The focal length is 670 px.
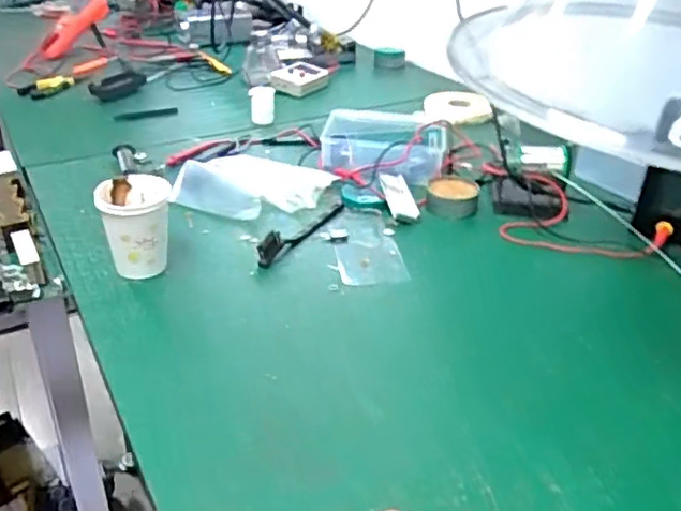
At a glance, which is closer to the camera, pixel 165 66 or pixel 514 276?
pixel 514 276

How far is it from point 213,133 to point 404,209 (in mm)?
379

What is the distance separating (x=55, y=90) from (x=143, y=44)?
39.3cm

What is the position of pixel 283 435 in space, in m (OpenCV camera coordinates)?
(-0.044, 0.139, 0.520)

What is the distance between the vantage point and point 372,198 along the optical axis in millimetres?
844

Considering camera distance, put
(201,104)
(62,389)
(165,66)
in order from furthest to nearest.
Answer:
(165,66)
(201,104)
(62,389)

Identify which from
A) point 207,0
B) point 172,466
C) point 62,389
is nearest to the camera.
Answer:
point 172,466

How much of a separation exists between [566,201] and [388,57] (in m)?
0.658

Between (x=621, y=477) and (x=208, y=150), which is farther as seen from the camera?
(x=208, y=150)

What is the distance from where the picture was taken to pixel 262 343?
0.604 m

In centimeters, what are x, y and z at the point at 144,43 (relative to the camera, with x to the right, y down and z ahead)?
(-45.1, -48.8, 149.7)

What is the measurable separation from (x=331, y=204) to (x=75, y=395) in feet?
1.381

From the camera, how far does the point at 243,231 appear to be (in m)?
0.776

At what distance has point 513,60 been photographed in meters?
0.418

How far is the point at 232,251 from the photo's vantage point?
0.744m

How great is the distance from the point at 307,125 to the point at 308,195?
0.246 meters

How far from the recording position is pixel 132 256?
0.664 meters

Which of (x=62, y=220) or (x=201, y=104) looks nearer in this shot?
(x=62, y=220)

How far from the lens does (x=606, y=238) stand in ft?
2.616

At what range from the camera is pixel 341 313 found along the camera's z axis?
65.3 centimetres

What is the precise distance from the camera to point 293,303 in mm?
664

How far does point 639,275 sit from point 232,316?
42.6 cm

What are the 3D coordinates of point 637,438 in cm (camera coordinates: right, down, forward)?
(22.4, 13.8, 52.4)
